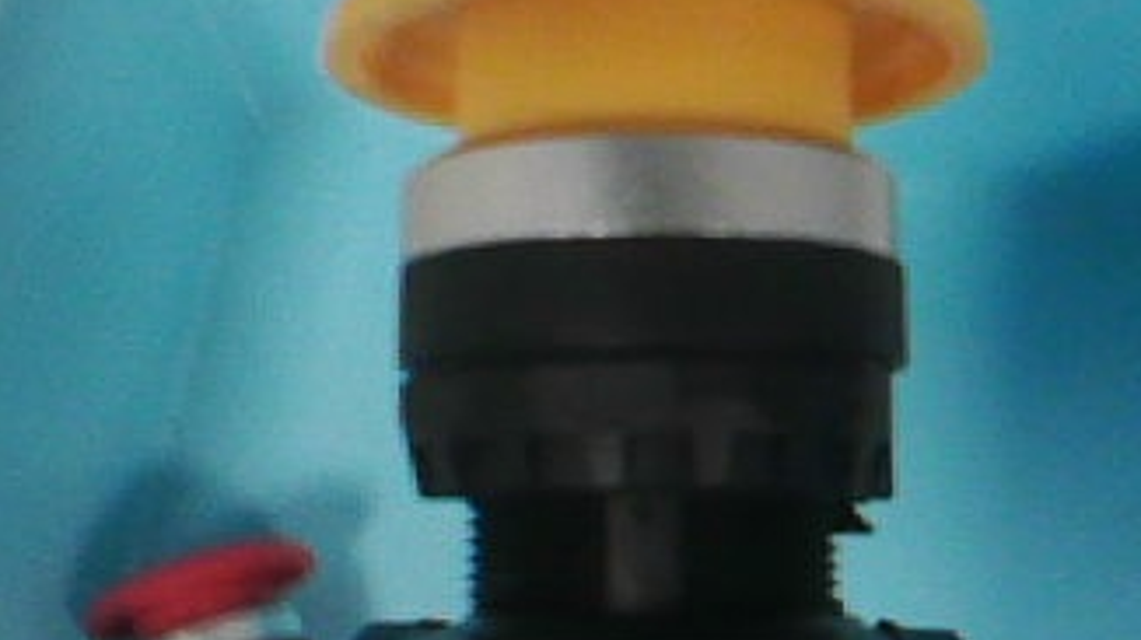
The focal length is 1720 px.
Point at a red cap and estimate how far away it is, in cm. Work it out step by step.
Position in the image: (232, 578)
Edge pixels: (85, 625), (311, 553)
Span in pixels = √((311 - 85)² + (625 - 553)²) = 237 px
Actual span ≈ 3.8 cm
Distance = focal length · actual span / span in pixels = 1720 · 3.8 / 237 = 27.6 cm
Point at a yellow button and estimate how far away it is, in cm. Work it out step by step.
Position in the image: (607, 12)
Edge pixels: (334, 16), (981, 23)
Span in pixels = √((981 - 334)² + (23 - 16)²) = 647 px
Actual span ≈ 4.0 cm
Distance = focal length · actual span / span in pixels = 1720 · 4.0 / 647 = 10.6 cm
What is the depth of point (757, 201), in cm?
9.8
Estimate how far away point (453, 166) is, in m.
0.102
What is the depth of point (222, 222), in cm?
33.1
